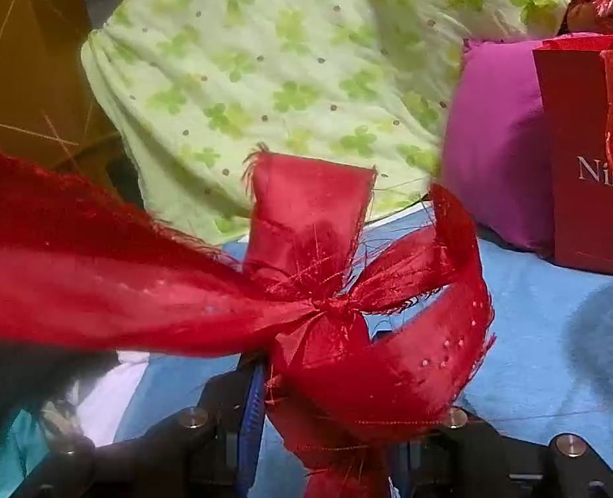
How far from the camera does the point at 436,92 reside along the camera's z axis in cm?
93.7

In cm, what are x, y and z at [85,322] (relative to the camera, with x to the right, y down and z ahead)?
(-4.1, 1.4, 6.6)

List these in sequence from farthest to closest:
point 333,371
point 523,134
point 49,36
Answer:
point 49,36 > point 523,134 > point 333,371

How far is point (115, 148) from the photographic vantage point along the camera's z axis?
44.07 inches

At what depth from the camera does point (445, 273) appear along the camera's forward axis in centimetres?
11.8

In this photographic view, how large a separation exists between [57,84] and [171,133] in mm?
384

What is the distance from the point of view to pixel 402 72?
99.3 centimetres

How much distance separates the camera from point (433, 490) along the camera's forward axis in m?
0.067

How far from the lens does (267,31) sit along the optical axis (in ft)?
3.386

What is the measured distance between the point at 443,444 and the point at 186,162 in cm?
108.6

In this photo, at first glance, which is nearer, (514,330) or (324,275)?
(324,275)

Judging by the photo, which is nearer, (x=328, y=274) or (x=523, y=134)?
(x=328, y=274)

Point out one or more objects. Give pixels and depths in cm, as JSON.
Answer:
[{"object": "green clover quilt", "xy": [317, 18], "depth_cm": 101.0}, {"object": "magenta cushion", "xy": [501, 156], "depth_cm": 58.2}, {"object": "frayed red ribbon bow", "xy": [317, 307], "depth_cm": 10.1}]

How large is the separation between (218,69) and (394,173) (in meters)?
0.591

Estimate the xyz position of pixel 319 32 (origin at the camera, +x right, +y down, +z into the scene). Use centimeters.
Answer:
(3.5, -61.5, 102.5)

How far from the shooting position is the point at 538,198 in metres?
0.542

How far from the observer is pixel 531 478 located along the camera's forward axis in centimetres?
6.2

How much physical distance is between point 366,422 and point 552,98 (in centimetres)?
48.4
